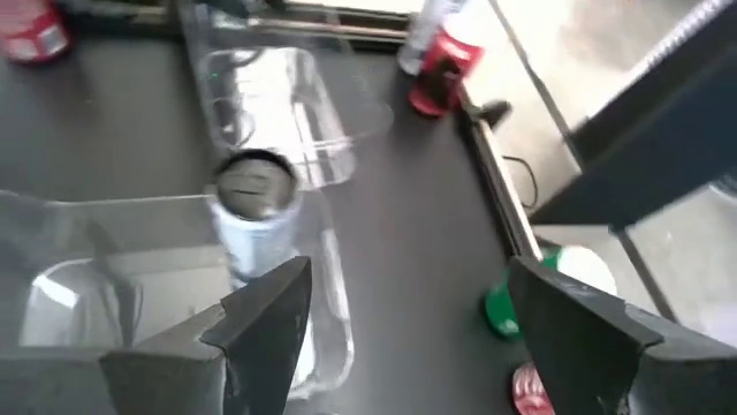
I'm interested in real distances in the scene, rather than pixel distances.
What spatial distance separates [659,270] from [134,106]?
6.582 ft

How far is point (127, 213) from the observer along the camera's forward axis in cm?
29.5

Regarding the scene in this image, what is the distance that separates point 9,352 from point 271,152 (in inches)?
10.49

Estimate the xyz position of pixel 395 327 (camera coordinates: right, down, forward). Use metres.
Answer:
(0.021, 0.124, 0.385)

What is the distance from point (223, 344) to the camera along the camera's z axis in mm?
60

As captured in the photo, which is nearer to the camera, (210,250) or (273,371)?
(273,371)

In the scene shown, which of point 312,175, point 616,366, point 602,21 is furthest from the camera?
point 602,21

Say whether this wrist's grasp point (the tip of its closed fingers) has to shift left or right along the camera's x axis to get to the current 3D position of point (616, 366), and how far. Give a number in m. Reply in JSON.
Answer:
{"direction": "right", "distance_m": 0.032}

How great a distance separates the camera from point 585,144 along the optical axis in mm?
1775

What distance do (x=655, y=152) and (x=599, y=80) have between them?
1438 millimetres

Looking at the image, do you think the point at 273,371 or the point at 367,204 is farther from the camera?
the point at 367,204

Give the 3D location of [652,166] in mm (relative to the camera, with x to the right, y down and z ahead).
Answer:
(894, -134, 1187)

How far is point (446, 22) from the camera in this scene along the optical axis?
1.501 feet

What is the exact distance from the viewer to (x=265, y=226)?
22.7 cm

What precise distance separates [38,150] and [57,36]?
0.463 ft

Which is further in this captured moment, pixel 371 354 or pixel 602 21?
pixel 602 21

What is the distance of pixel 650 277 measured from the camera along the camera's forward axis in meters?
1.61

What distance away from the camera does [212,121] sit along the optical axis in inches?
17.20

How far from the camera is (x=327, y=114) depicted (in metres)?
0.49

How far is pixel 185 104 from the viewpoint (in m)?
0.44

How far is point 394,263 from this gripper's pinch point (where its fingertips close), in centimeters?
31.2

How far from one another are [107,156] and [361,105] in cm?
30.3

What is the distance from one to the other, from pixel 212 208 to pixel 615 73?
2864mm

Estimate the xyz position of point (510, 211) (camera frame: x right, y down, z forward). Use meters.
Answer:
(0.174, 0.004, 0.476)

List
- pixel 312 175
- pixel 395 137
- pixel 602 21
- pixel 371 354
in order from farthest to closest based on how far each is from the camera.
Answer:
pixel 602 21 > pixel 395 137 > pixel 312 175 > pixel 371 354

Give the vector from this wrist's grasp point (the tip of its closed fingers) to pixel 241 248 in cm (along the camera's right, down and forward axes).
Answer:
(-10.1, 0.9, 14.4)

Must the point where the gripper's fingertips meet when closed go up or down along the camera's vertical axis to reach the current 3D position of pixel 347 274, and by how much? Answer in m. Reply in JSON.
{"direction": "down", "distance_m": 0.052}
